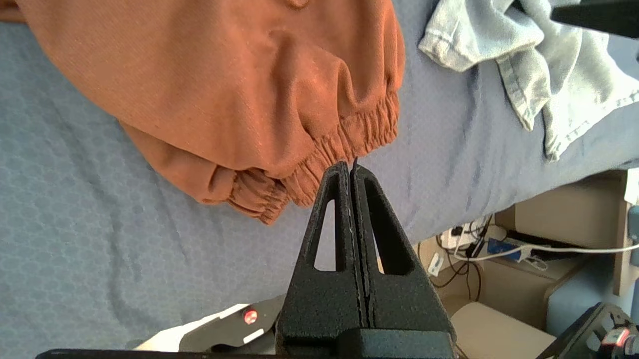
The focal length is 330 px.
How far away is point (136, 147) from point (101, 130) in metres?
0.021

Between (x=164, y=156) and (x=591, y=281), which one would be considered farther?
(x=591, y=281)

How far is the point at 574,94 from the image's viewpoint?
50.5cm

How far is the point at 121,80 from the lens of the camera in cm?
15.6

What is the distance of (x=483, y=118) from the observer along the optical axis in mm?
382

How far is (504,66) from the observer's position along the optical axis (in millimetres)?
389

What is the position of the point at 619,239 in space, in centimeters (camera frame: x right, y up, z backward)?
(92.0, -16.9, -98.2)

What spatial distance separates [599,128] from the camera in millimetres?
584

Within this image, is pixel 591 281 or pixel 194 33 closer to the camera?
pixel 194 33

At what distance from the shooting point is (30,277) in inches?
7.16

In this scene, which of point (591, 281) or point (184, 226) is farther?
point (591, 281)

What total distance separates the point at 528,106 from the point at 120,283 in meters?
0.487

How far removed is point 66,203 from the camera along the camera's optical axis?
184 mm

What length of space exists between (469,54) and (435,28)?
47 mm

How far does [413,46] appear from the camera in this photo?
1.006ft

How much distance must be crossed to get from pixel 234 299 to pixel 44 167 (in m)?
0.165

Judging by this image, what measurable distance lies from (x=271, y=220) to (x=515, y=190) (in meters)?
0.409

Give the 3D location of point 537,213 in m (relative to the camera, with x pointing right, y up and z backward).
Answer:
(0.799, -0.107, -1.176)

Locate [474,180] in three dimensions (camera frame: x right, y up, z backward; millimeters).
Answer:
(193, 4, -401)

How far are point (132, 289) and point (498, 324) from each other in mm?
1210

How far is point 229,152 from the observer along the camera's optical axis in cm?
18.6

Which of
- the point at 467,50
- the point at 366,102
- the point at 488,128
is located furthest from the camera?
the point at 488,128

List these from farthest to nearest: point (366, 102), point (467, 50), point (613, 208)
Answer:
1. point (613, 208)
2. point (467, 50)
3. point (366, 102)
